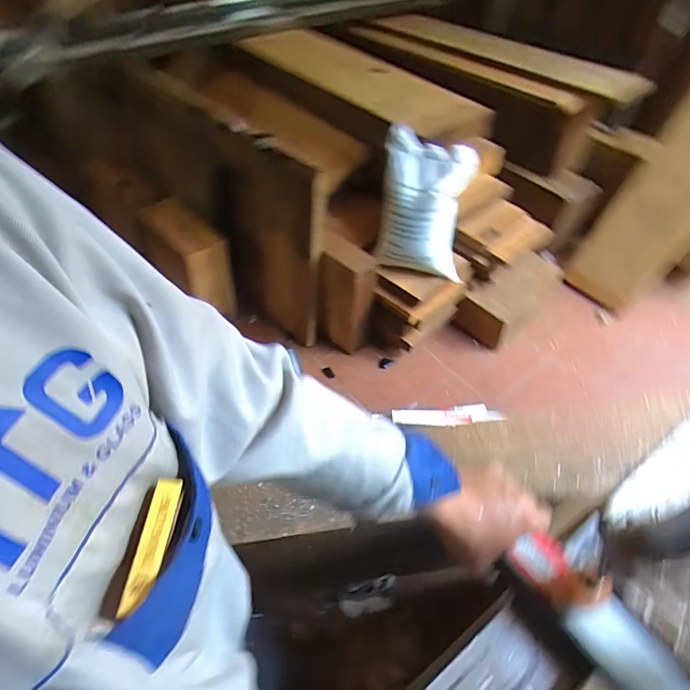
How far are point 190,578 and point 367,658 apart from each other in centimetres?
123.6

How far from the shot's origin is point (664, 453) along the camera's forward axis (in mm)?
609

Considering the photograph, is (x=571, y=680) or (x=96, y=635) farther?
(x=571, y=680)

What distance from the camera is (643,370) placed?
208.9cm

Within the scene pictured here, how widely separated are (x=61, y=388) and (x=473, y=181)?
153.1cm

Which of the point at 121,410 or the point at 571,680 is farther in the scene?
the point at 571,680

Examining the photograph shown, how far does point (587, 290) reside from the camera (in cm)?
202.2

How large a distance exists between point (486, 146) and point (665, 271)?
1041mm

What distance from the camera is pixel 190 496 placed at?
24.0 centimetres

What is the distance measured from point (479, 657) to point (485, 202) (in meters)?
1.48

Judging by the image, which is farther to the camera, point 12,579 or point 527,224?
point 527,224

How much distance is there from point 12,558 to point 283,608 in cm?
133.3

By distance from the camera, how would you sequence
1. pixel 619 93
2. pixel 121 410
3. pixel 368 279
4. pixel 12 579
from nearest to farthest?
1. pixel 12 579
2. pixel 121 410
3. pixel 368 279
4. pixel 619 93

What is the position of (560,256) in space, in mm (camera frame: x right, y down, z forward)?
(1192, -489, 2492)

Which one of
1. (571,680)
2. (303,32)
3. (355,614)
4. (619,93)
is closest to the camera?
(571,680)

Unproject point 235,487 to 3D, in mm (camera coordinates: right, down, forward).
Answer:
(-229, 299, 941)

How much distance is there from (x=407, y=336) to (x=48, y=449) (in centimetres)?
168.4

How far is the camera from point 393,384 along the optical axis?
1.91m

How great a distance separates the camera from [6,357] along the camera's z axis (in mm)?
174

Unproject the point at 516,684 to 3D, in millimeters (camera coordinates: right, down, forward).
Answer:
(175, 345, 458)

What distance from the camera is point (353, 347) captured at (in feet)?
6.27

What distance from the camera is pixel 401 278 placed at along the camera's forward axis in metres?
1.70

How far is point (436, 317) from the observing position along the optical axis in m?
1.80
